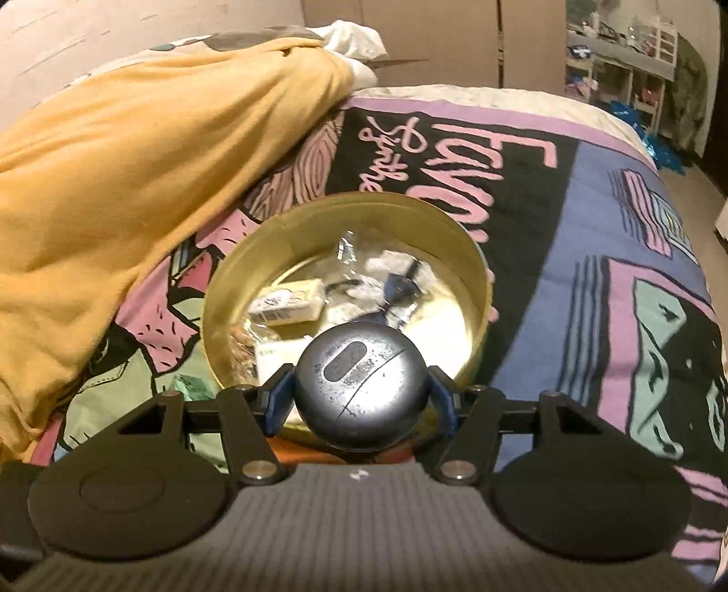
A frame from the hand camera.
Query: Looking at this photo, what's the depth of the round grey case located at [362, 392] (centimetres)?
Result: 12 centimetres
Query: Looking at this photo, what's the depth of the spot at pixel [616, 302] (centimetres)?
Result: 30 centimetres
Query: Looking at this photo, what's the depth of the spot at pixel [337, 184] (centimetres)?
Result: 54 centimetres
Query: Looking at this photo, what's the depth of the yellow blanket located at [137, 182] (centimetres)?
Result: 40 centimetres
